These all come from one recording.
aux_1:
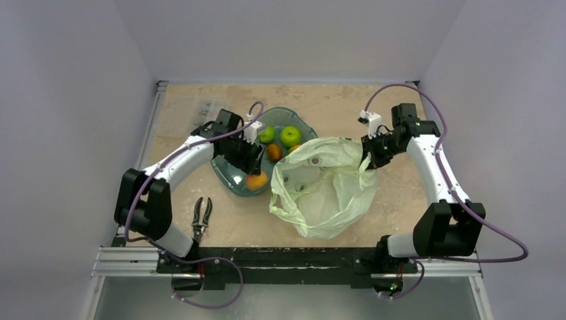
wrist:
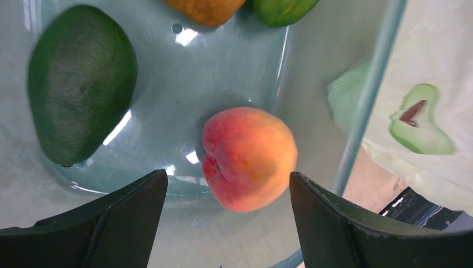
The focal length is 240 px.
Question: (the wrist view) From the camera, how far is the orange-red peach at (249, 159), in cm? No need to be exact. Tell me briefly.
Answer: About 15 centimeters.

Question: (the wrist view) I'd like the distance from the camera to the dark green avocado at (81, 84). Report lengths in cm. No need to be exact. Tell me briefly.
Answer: It's roughly 13 centimeters from the lens.

